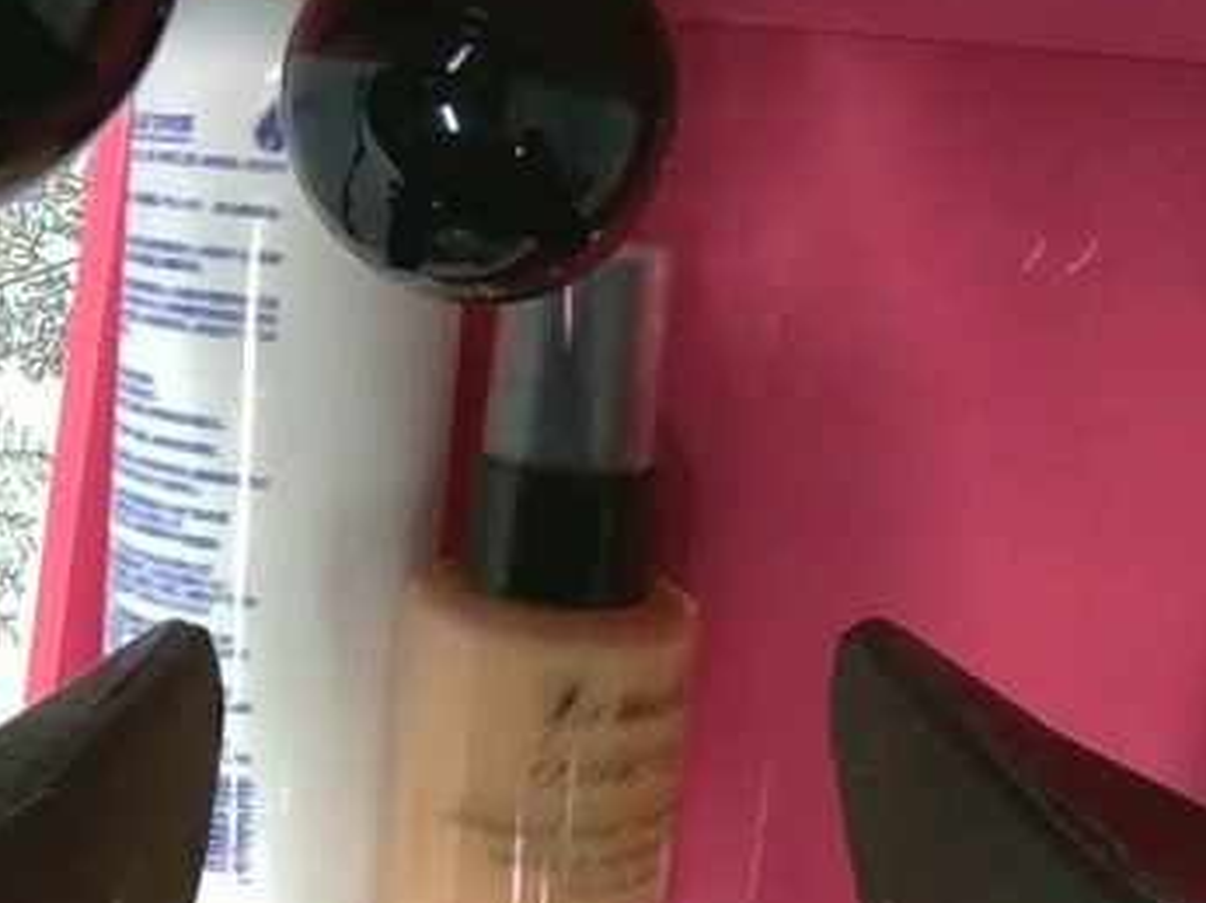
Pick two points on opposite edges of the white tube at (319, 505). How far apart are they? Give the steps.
Actual span ≈ 4.0 cm
Opposite edges: (114, 495), (437, 512)
Span in pixels = sqrt((437 - 114)^2 + (512 - 495)^2) = 323 px
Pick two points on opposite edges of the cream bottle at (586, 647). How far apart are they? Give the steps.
Actual span ≈ 3.5 cm
Opposite edges: (398, 633), (690, 655)
Span in pixels = sqrt((690 - 398)^2 + (655 - 633)^2) = 293 px
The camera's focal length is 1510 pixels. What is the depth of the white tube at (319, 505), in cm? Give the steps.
Depth = focal length * actual span / span in pixels = 1510 * 4.0 / 323 = 18.7 cm
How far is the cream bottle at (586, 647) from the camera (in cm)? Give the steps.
Depth = focal length * actual span / span in pixels = 1510 * 3.5 / 293 = 18.0 cm
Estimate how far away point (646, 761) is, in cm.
17.7
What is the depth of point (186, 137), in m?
0.177
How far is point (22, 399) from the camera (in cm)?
27.0
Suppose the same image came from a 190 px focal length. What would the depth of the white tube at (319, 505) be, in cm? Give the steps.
Depth = focal length * actual span / span in pixels = 190 * 4.0 / 323 = 2.4 cm
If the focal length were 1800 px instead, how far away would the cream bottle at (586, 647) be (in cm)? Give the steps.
Depth = focal length * actual span / span in pixels = 1800 * 3.5 / 293 = 21.5 cm
